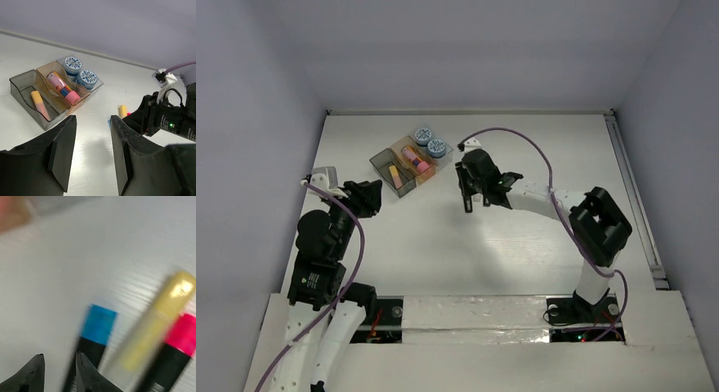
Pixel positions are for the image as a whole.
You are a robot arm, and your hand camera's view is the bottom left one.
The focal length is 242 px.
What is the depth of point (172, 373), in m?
0.210
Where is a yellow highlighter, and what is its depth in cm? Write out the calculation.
Location: (152, 329)
Opposite edges: (139, 320), (162, 336)
Apparent span = sqrt((162 - 139)^2 + (336 - 320)^2) = 28 px
Physical span: about 2.5 cm
Distance from the camera = focal length * physical span / apparent span = 242 * 2.5 / 28 = 21.6 cm
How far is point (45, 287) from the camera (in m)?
0.240
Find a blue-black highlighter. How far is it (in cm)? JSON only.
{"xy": [94, 345], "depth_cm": 21.9}
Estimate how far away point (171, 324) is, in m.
0.217
